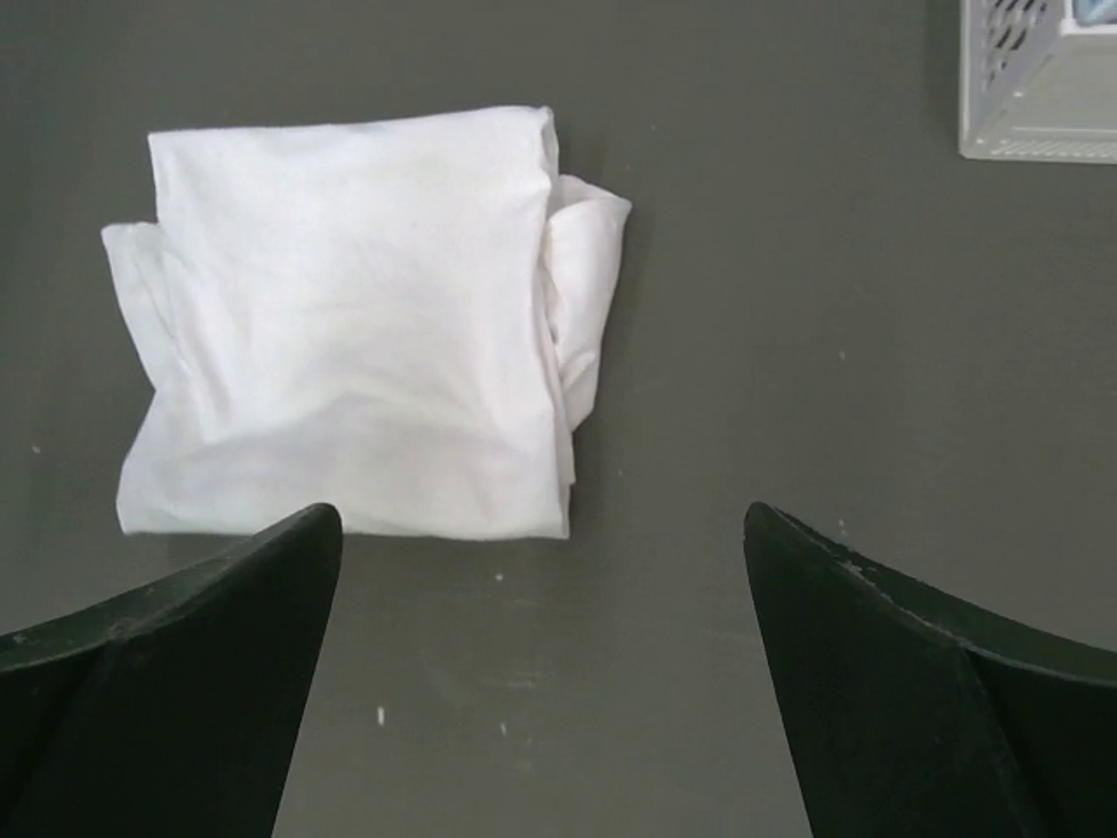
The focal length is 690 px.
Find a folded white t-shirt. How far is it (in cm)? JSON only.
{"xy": [349, 323], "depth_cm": 35.5}
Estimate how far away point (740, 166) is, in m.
0.370
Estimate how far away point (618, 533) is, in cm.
34.2
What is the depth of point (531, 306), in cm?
33.0
